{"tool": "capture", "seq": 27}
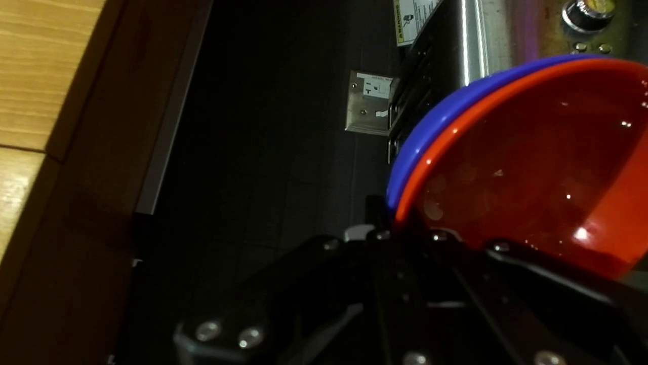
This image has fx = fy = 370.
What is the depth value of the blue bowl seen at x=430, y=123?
I'd estimate 13.7 centimetres.

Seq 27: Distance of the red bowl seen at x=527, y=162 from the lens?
About 18.5 centimetres from the camera.

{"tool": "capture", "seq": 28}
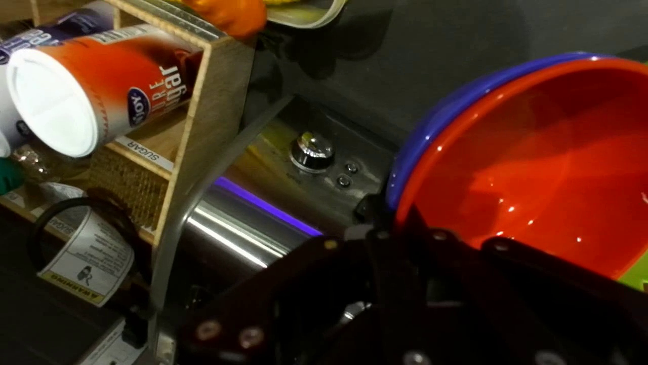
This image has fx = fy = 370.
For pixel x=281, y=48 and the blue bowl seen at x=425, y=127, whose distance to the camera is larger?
My answer is pixel x=281, y=48.

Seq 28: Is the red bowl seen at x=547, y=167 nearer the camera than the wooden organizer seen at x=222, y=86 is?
Yes.

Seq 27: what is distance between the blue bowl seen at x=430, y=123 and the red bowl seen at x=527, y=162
Around 7.9 centimetres, point to point.

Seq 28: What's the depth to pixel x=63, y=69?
It's 23.9 centimetres away.

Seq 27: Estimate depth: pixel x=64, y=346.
The camera is 28.6 centimetres from pixel x=64, y=346.

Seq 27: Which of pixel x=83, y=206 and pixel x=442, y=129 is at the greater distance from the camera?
The farther one is pixel x=83, y=206.

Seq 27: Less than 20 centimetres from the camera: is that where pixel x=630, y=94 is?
Yes.

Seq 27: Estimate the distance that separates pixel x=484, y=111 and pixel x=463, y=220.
Somewhere around 8.3 centimetres.

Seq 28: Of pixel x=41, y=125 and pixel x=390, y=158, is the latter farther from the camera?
Yes.

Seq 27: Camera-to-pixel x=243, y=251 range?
Roughly 47.4 centimetres from the viewpoint.

